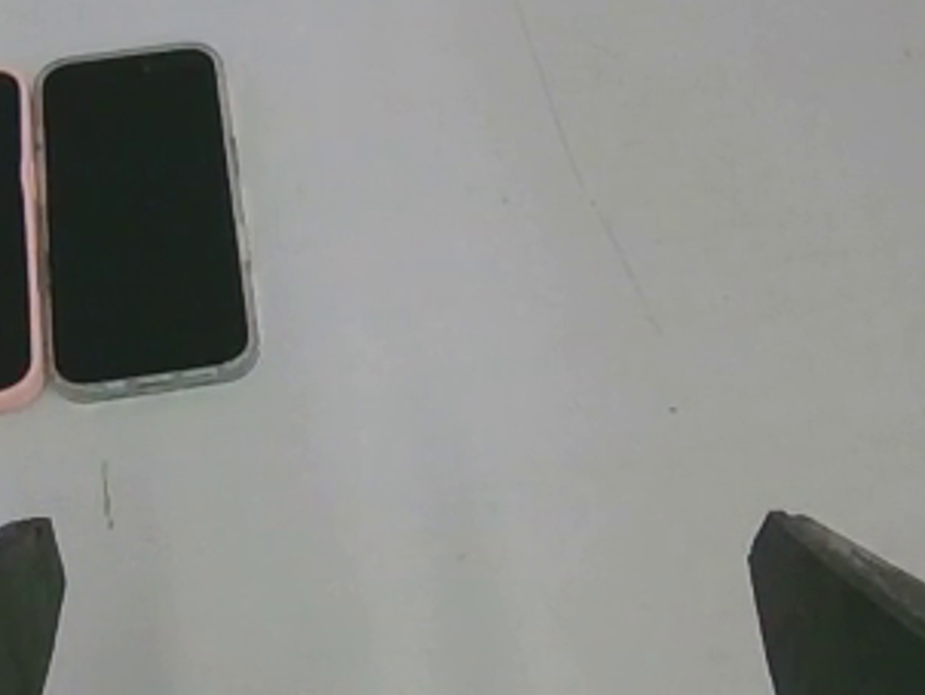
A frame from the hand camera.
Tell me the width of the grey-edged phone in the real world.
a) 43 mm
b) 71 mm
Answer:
b) 71 mm
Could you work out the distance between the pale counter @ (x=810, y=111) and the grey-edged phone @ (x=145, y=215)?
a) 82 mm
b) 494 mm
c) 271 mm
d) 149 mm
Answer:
c) 271 mm
